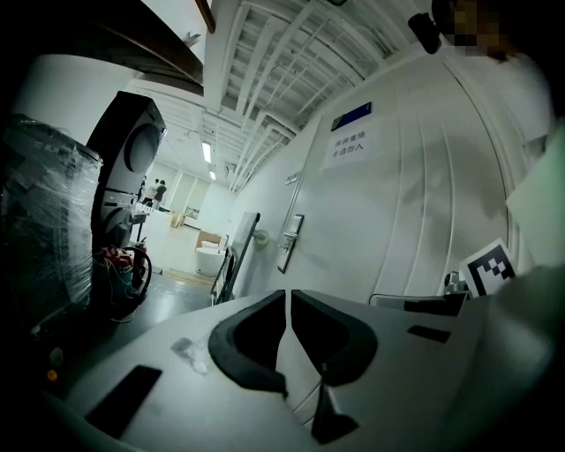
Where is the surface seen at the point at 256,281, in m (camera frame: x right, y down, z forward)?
(-0.229, 0.459, 1.028)

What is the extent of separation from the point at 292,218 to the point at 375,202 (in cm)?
47.3

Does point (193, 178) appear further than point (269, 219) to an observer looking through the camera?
Yes

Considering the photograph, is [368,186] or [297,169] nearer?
[368,186]

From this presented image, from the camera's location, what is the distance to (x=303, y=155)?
106.1cm

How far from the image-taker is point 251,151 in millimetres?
2250

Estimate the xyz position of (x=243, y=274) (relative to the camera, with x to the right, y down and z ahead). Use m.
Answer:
(-0.451, 0.537, 1.372)

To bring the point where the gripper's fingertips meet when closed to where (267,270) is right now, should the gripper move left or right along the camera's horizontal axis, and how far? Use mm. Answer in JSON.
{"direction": "left", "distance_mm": 134}

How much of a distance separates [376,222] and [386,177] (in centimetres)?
16.1

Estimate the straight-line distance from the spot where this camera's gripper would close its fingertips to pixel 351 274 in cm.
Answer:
35.9

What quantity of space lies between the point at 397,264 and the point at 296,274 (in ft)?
1.386

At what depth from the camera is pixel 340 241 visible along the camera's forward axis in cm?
46.6

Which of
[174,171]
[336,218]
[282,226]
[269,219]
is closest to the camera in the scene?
[336,218]

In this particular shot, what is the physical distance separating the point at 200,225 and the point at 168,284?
15.900 feet

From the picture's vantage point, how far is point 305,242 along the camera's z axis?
24.76 inches

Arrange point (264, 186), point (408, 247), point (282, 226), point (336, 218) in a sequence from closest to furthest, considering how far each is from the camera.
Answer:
point (408, 247) < point (336, 218) < point (282, 226) < point (264, 186)

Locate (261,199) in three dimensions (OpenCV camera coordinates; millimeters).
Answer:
(-301, -330, 1725)

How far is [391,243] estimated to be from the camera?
0.314 m

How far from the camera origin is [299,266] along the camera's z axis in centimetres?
60.4

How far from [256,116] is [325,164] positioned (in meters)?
1.602

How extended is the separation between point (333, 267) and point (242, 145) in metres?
3.084

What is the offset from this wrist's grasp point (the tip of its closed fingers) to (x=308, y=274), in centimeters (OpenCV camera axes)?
(9.3, 15.6, 43.2)

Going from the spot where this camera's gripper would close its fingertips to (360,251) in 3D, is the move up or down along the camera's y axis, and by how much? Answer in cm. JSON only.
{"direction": "down", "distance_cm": 3.0}

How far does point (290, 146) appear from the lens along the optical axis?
1503mm

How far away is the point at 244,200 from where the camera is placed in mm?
3038

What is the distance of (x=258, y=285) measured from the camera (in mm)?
973

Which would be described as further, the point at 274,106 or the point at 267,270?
the point at 274,106
